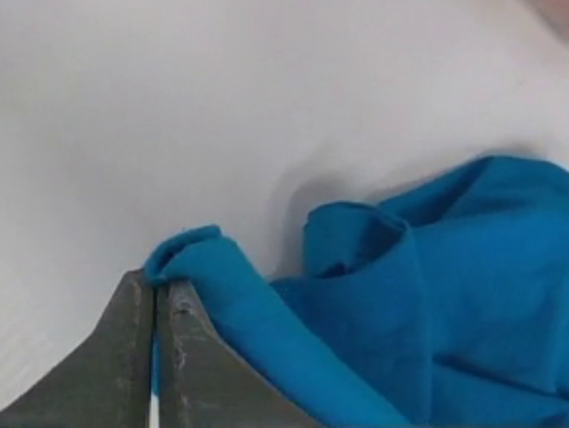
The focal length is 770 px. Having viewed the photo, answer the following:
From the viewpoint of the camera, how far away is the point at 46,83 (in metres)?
0.316

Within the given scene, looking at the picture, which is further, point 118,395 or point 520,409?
point 520,409

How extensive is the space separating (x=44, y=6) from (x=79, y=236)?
0.101m

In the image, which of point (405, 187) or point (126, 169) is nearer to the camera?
point (126, 169)

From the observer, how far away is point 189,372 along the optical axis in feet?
0.312

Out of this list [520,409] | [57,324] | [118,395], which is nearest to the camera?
[118,395]

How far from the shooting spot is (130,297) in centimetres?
12.7

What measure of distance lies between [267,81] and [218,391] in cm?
27.4

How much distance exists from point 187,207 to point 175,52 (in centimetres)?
6.9

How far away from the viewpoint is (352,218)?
1.117 ft

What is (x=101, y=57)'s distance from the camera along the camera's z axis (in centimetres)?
32.5

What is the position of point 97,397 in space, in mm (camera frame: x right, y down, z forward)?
(-21, 21, 85)

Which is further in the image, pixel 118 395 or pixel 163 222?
pixel 163 222

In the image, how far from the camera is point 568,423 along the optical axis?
361 millimetres

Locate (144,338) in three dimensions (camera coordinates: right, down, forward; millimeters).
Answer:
(-20, 18, 107)

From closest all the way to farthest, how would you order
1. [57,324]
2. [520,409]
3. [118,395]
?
[118,395] → [57,324] → [520,409]

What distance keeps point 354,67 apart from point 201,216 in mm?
103

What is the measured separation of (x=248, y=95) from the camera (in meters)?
0.348

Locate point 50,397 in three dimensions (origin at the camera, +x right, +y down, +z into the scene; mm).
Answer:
(-27, 21, 84)

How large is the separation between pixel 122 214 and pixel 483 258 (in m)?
0.160

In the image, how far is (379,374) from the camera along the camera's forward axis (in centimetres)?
31.4

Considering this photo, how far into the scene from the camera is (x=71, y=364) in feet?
0.315

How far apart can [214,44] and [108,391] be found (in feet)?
0.901
